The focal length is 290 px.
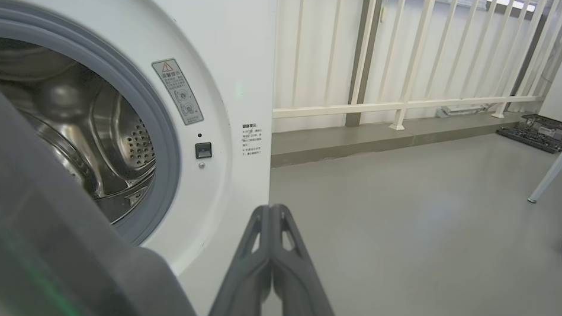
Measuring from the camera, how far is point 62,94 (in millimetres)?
538

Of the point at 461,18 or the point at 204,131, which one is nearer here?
the point at 204,131

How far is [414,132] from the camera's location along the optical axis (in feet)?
5.21

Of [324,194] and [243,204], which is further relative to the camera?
[324,194]

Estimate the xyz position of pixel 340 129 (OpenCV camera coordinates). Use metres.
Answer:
(0.332, -0.155, 1.633)

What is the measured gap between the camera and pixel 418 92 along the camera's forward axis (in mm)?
1605

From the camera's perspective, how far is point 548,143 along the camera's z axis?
65.41 inches

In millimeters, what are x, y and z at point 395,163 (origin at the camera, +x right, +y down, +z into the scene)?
(551, 27, 1412)

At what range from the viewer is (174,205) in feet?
1.27

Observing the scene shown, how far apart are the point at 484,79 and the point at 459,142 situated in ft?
1.41

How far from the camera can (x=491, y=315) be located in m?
0.68

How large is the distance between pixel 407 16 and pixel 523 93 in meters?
1.26

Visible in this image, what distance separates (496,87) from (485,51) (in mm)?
319

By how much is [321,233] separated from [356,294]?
0.24 m

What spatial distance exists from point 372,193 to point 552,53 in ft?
6.05

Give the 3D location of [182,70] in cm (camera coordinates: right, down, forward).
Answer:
(-10.6, -9.5, 31.7)

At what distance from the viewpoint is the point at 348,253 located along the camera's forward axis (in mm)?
841

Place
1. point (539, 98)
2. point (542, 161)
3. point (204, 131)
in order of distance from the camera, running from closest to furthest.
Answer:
point (204, 131)
point (542, 161)
point (539, 98)

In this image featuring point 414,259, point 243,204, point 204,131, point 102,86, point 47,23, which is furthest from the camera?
point 414,259

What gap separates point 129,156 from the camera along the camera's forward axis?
2.134ft

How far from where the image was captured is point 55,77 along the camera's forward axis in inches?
20.35

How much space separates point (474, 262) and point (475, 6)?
4.243 feet

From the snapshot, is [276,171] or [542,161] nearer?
[276,171]
